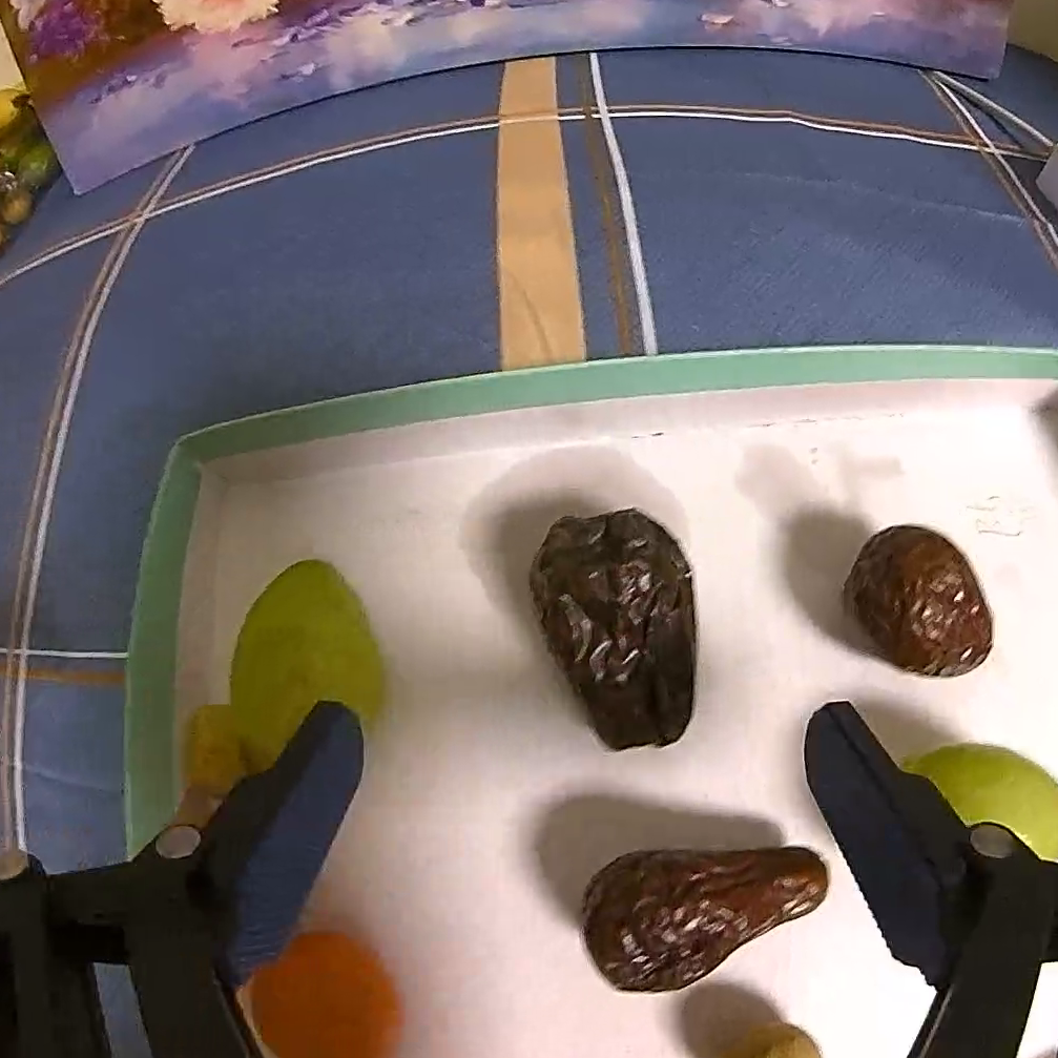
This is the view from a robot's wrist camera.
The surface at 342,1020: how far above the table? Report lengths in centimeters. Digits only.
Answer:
2.6
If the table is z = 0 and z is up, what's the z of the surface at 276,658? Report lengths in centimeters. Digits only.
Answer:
3.2
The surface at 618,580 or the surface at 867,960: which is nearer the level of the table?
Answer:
surface at 867,960
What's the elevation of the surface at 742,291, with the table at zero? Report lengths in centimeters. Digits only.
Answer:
0.0
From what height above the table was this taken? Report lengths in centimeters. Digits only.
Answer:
16.0
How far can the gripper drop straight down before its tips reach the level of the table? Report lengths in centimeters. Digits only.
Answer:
2.7
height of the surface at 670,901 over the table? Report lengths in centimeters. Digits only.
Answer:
2.6
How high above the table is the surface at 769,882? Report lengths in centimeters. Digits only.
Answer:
2.0
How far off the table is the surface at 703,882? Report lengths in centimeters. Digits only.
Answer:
2.4
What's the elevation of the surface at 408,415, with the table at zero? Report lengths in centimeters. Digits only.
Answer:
1.6
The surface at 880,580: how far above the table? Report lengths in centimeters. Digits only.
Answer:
2.1
